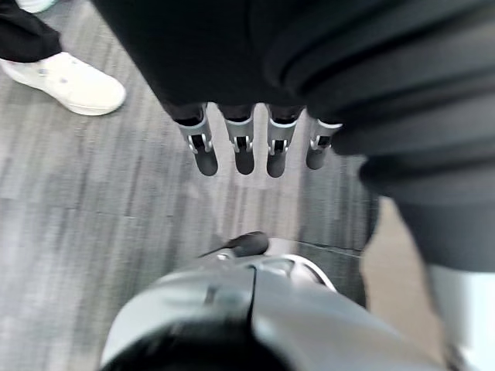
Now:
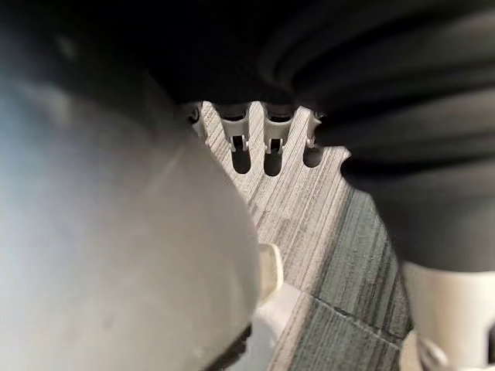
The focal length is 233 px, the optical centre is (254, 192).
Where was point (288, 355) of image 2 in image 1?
hidden
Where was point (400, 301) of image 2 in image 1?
[358, 225]
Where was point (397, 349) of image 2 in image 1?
[362, 258]
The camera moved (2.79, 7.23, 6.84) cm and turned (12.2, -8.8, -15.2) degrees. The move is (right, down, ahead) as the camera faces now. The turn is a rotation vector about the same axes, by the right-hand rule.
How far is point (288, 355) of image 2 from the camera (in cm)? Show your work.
Same point in image 1: hidden, so can't triangulate
Depth by eye ≈ 38.3 cm
